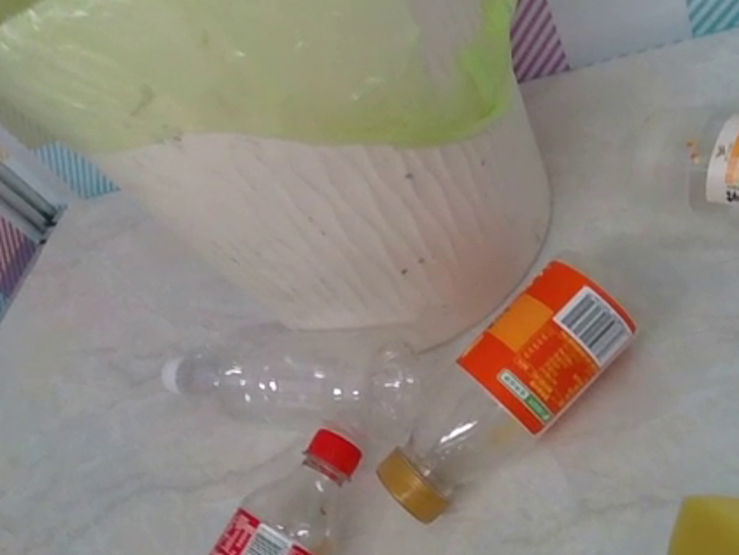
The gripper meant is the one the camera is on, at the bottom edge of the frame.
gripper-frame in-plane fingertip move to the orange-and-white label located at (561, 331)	12 cm right / 10 cm down
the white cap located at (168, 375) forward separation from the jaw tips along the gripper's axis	36 cm
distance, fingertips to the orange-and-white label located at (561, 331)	27 cm
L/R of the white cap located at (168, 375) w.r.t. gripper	left
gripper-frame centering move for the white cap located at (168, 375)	11 cm left / 22 cm down
